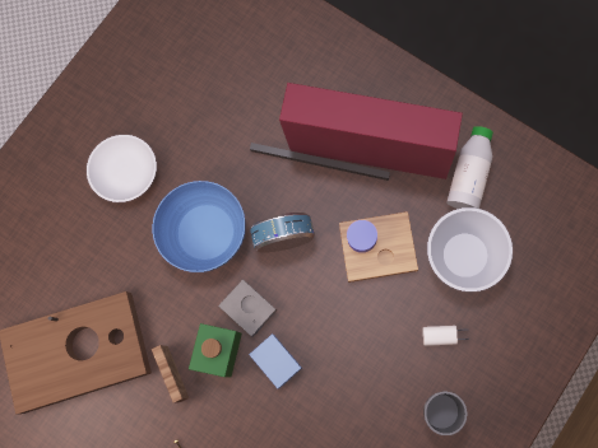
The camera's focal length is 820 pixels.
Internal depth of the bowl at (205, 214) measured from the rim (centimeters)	4.8 centimeters
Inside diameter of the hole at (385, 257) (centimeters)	2.3 centimeters
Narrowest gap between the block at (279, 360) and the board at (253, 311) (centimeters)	1.7 centimeters
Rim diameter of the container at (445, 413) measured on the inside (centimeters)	5.0 centimeters
